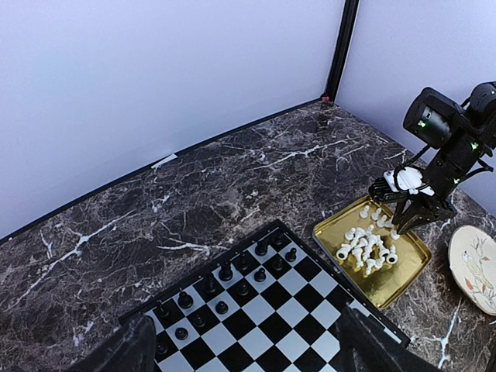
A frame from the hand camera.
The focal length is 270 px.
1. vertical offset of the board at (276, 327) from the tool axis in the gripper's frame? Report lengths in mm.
In gripper coordinates, the vertical correction needed to align with the board at (276, 327) is 193 mm down.
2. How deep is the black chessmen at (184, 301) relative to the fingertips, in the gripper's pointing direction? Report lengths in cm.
In the pointing direction, the distance still to close between the jaws and the black chessmen at (184, 301) is 15 cm.
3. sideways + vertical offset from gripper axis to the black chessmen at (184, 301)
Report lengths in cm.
The in-plane displacement from the gripper axis to the black chessmen at (184, 301) amounts to 7 cm to the left and 16 cm down.
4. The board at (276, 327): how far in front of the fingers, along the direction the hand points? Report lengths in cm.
To be level with the board at (276, 327), the gripper must still advance 14 cm.
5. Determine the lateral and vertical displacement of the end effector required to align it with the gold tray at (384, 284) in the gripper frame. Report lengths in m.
In the tool frame, pointing the fingers straight at the gold tray at (384, 284) calls for a shift of 0.22 m to the right and 0.20 m down.
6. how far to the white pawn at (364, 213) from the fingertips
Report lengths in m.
The gap between the jaw tips and the white pawn at (364, 213) is about 0.42 m.
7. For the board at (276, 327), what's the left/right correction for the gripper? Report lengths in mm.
The arm's lateral step to align the jaws with the board at (276, 327) is 40 mm to the right.
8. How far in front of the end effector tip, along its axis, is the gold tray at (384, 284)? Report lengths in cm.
Along where the gripper points, the separation between its tips and the gold tray at (384, 284) is 20 cm.
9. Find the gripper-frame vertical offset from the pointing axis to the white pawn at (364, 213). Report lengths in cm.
For the arm to point straight at the white pawn at (364, 213), its up/down shift in gripper coordinates is 14 cm down.
